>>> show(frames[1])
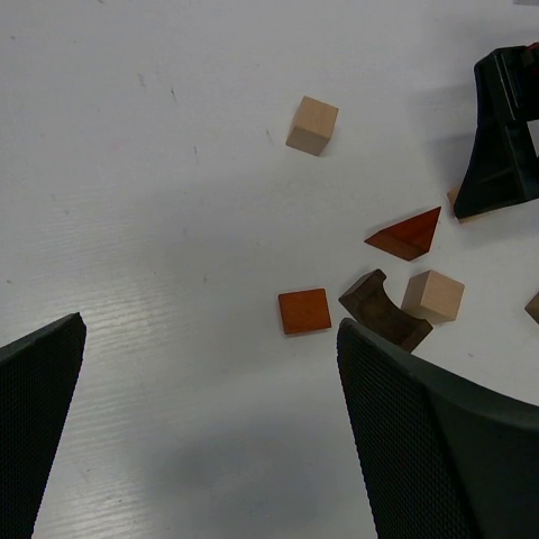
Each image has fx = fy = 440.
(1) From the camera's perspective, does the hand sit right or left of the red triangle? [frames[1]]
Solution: Left
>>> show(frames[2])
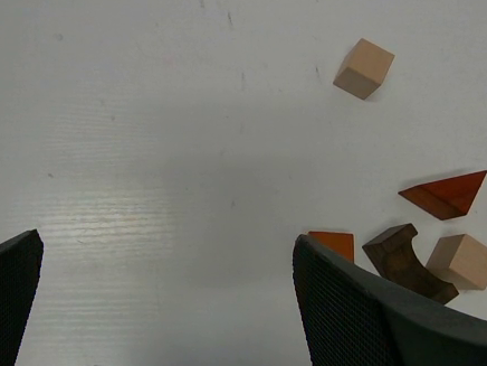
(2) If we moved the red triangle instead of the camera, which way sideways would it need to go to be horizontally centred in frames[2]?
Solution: Left
